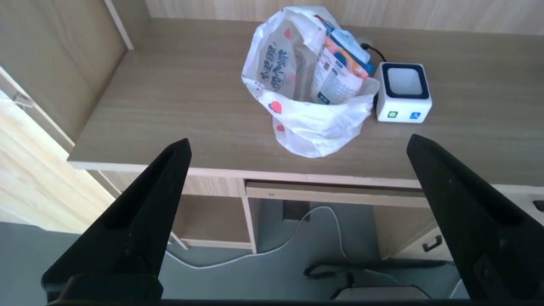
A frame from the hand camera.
- depth of the spot at 508,41
[A] 73.4 cm
[B] 296.0 cm
[C] 147.4 cm
- [A] 73.4 cm
- Need the closer of the spot at 256,272 and the spot at 504,98 to the camera.
[A] the spot at 256,272
[B] the spot at 504,98
- [B] the spot at 504,98
- what's the gap in depth from the spot at 106,252 to the spot at 150,127
[A] 47.9 cm
[B] 77.6 cm
- [A] 47.9 cm
